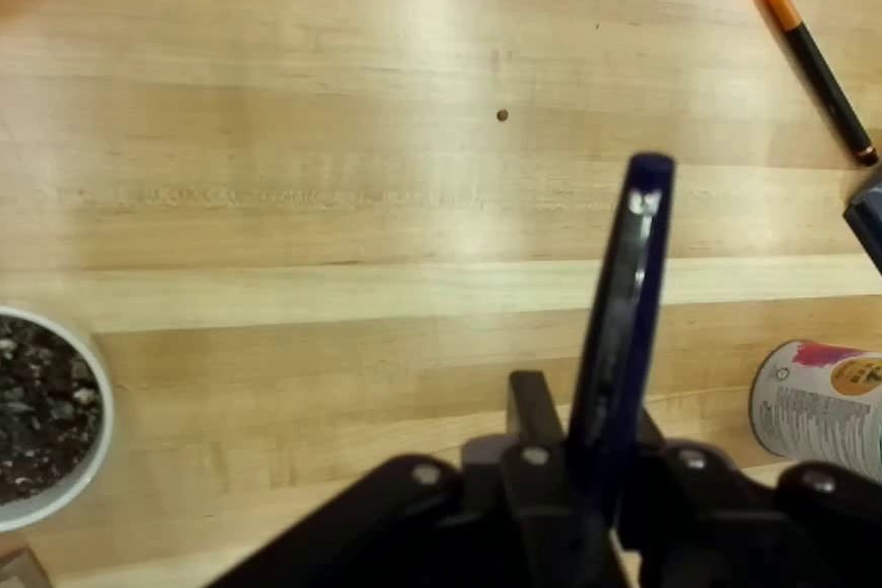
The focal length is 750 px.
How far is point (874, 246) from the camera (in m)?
0.475
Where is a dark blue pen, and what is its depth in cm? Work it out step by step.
Location: (623, 293)
Edges: (588, 327), (653, 339)
Size in pixels = √((653 − 588)² + (339 − 327)²) = 66 px
Actual size ≈ 1.1 cm
Distance from the camera = focal length × actual size ÷ size in pixels = 750 × 1.1 ÷ 66 = 12.5 cm
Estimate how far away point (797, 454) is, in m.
0.443
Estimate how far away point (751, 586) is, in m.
0.089
